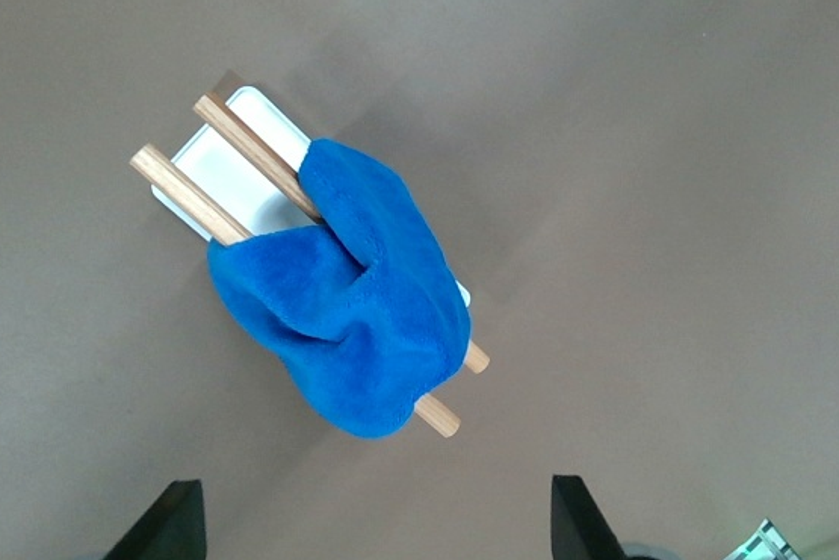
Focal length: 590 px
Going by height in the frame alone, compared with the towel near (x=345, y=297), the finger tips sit lower.
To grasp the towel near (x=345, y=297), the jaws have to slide left.
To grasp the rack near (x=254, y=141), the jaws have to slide left.
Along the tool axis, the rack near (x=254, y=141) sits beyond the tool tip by 17.3cm.
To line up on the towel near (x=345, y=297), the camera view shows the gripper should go up.
